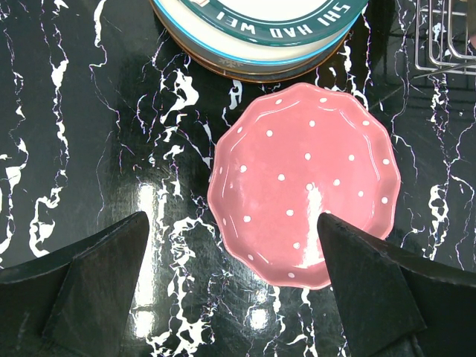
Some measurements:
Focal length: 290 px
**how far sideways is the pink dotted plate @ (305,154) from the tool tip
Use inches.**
right: 2.6

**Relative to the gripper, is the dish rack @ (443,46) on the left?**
no

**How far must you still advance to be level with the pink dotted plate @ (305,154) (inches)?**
5.0

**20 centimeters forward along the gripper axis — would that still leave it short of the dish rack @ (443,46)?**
yes

